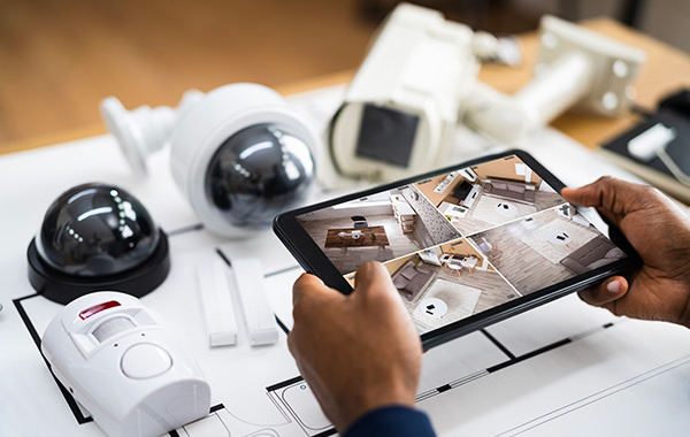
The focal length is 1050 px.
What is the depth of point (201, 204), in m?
0.721
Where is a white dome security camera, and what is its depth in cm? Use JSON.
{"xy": [225, 152], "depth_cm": 70.7}
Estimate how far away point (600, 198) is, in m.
0.690
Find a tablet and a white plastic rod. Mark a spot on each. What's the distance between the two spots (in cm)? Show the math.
Tablet: pixel (460, 244), depth ≈ 64.1 cm
White plastic rod: pixel (254, 301), depth ≈ 68.5 cm
Offset across the image ≈ 13.5 cm
Depth offset = 68.5 − 64.1 = 4.4 cm
Distance = √(offset across the image² + depth offset²) = √(13.5² + 4.4²) = 14.2 cm
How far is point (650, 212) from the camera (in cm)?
66.9
